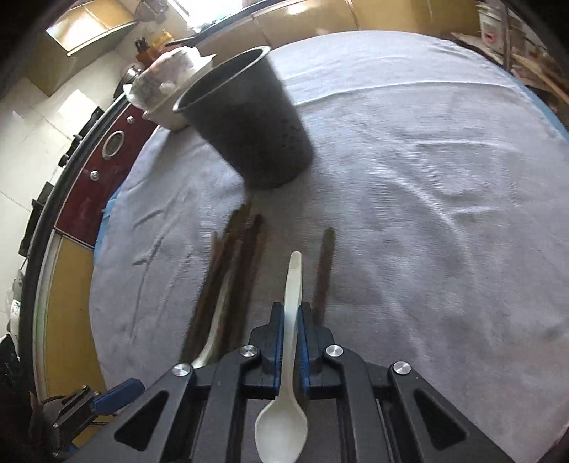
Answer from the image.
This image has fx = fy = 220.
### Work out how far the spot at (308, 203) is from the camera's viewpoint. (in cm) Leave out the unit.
16.3

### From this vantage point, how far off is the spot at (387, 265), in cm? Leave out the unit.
12.4

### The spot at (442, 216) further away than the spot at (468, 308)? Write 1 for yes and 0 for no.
1

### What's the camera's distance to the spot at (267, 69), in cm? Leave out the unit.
10.3

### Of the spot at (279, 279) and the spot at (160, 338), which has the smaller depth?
spot at (279, 279)

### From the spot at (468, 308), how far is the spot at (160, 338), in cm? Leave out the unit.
25.4

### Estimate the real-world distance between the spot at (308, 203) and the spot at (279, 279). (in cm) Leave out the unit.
6.1

